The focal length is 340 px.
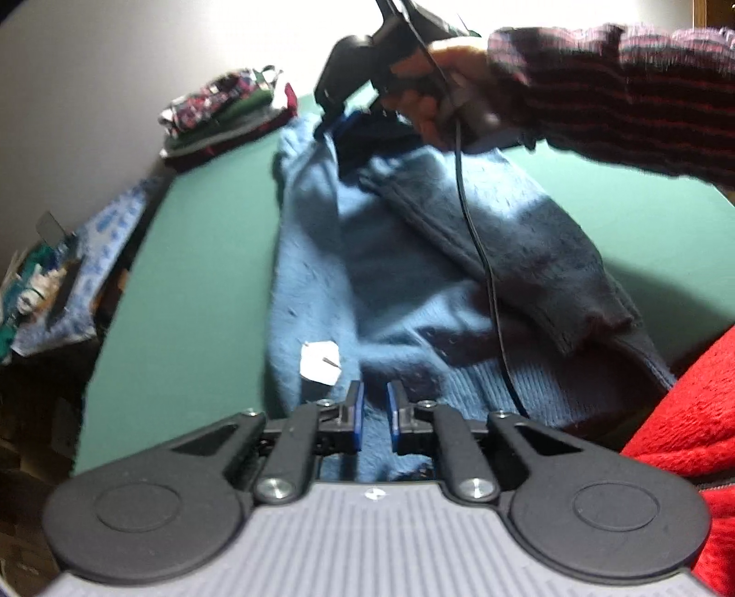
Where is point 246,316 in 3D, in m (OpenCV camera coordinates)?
(-0.121, 0.009, 0.297)

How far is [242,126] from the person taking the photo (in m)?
0.53

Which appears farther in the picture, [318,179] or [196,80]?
[196,80]

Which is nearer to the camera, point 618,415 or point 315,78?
point 618,415

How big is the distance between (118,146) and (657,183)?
110.6 cm

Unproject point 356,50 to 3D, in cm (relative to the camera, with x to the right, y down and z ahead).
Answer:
(-1.8, -20.7, 22.0)

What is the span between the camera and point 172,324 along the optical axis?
0.32 m

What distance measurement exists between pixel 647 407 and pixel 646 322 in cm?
7.4

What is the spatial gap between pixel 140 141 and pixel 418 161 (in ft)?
2.53

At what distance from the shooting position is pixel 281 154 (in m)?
0.43

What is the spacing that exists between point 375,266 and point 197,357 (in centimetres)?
18.2

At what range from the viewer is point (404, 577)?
4.2 centimetres

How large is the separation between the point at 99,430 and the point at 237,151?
0.51m

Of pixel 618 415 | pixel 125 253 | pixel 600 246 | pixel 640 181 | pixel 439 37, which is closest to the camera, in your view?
pixel 618 415

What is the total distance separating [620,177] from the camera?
0.31 m

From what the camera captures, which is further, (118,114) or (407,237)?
(118,114)

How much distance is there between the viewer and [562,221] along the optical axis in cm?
25.3

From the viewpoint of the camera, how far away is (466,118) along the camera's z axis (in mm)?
204

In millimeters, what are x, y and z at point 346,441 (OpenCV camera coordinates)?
(-10, 41, 99)

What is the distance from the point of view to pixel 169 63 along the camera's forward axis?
52.8cm

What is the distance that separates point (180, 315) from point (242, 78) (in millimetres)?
452

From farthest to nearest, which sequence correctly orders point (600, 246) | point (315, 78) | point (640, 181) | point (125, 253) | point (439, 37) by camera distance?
1. point (315, 78)
2. point (125, 253)
3. point (640, 181)
4. point (600, 246)
5. point (439, 37)

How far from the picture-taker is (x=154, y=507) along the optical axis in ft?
0.16
